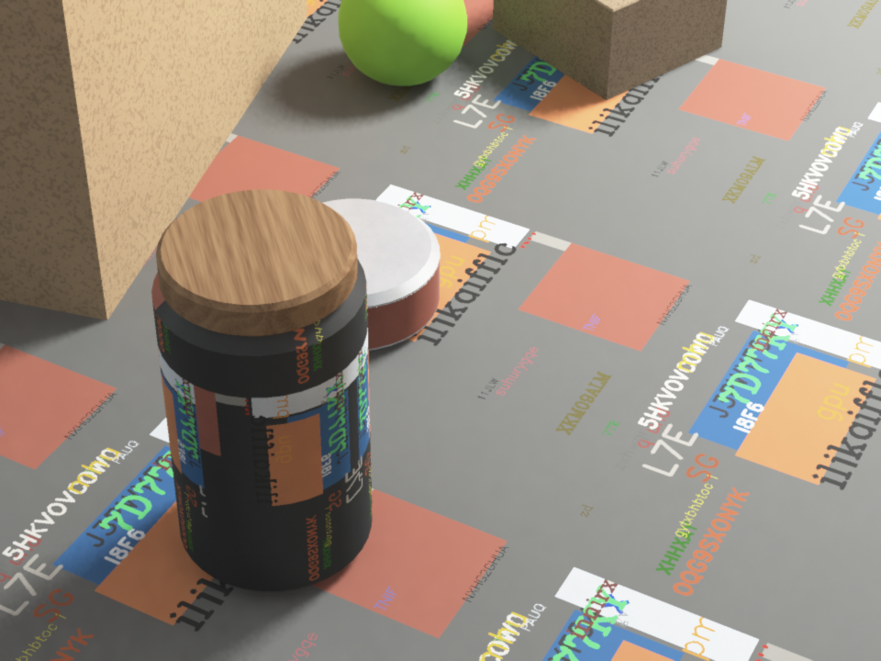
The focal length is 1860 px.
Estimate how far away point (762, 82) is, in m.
1.077
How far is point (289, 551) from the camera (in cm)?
75.1
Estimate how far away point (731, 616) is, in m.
0.764
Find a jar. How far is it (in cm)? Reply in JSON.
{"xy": [265, 386], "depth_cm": 69.3}
